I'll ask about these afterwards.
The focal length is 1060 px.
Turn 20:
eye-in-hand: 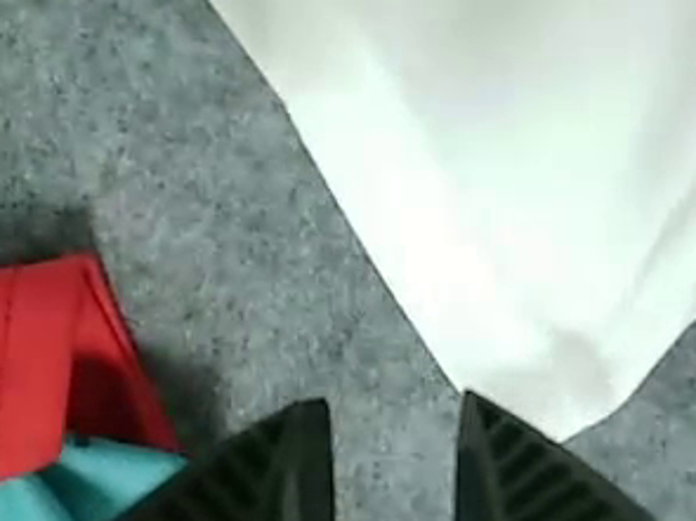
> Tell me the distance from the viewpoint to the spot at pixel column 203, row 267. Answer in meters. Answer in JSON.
{"answer_m": 0.192}
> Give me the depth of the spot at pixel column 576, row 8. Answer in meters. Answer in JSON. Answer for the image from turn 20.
{"answer_m": 0.171}
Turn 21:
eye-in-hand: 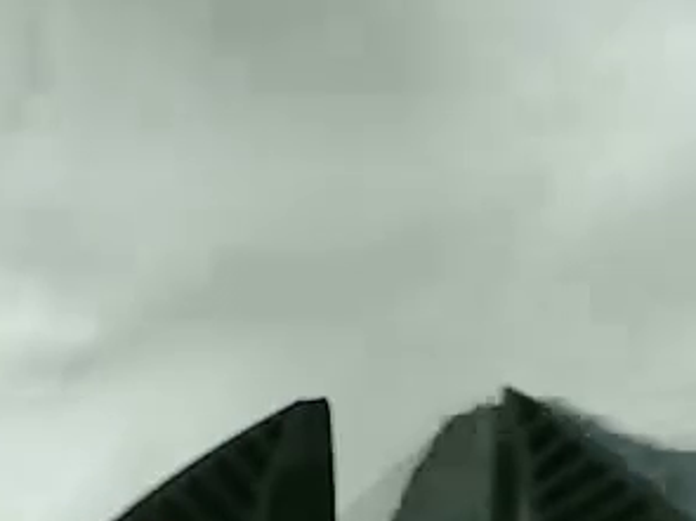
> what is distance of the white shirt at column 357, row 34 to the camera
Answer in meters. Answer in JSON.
{"answer_m": 0.182}
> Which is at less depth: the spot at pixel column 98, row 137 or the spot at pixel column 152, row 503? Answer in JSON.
{"answer": "spot at pixel column 152, row 503"}
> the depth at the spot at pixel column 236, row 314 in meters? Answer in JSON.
{"answer_m": 0.198}
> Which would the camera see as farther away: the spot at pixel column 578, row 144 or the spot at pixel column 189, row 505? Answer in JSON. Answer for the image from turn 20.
{"answer": "spot at pixel column 578, row 144"}
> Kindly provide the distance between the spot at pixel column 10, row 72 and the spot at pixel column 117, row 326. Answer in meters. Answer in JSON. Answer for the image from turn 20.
{"answer_m": 0.047}
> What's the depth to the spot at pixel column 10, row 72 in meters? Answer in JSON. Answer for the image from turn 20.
{"answer_m": 0.179}
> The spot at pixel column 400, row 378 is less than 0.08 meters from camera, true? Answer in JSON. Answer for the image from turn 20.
{"answer": false}
